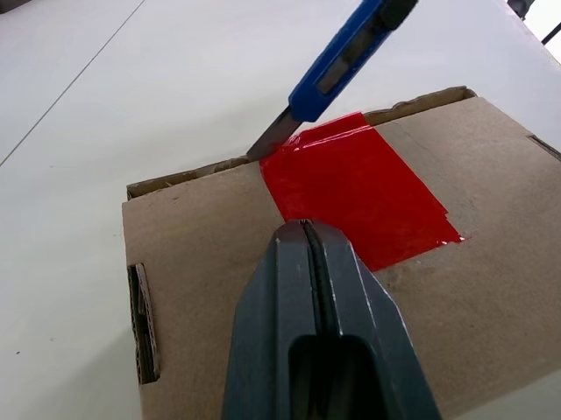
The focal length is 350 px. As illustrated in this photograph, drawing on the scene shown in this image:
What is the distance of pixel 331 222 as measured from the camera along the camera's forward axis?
0.11 metres

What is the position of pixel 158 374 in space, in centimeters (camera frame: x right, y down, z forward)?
(-3.0, 4.0, 8.4)

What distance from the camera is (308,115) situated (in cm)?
11.1

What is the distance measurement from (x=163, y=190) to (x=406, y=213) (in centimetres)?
8.4

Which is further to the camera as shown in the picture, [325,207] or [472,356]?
[325,207]

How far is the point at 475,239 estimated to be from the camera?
0.335 ft

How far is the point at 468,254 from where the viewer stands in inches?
3.88

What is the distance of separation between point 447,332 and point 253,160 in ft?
0.28

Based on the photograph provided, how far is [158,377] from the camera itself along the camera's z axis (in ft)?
0.27

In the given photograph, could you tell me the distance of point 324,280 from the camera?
0.214ft

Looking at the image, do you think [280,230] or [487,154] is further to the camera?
[487,154]

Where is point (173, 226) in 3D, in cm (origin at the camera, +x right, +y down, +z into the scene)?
(-3.5, 0.5, 11.4)

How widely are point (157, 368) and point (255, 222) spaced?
4.9 cm

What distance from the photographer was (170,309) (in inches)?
3.73

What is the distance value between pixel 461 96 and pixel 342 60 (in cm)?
8.5

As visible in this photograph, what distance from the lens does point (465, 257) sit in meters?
0.10

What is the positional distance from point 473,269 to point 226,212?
0.250 ft

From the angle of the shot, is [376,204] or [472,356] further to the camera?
[376,204]

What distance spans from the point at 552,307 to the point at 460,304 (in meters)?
0.02

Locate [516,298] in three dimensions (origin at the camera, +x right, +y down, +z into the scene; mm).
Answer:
(62, 23, 89)

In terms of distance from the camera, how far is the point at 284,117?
119 mm
